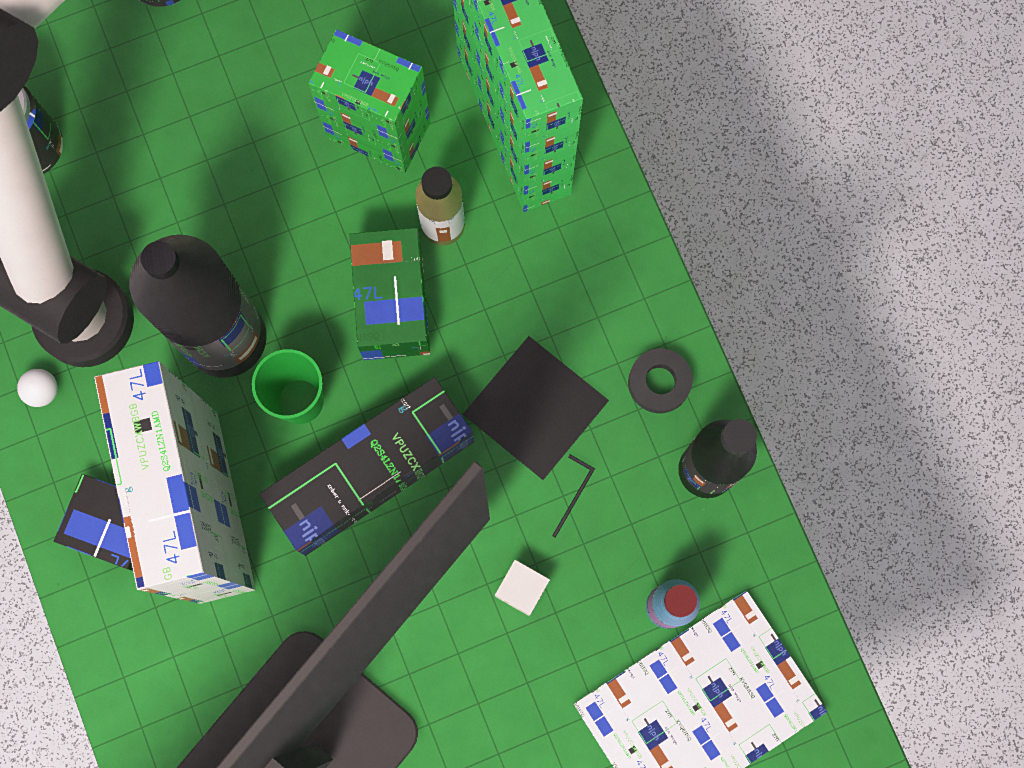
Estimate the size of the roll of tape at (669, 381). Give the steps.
Real size ≈ 6.7 cm
Opposite edges: (628, 381), (692, 381)
Apparent size = 692 − 628 = 64 px
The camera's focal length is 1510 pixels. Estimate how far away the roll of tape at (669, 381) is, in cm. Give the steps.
Distance = focal length × real size ÷ apparent size = 1510 × 6.7 ÷ 64 = 158.1 cm
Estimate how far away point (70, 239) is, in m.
1.623
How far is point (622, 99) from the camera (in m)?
2.354
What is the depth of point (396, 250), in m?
1.549
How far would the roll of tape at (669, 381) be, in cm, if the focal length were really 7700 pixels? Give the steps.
Distance = focal length × real size ÷ apparent size = 7700 × 6.7 ÷ 64 = 806.1 cm
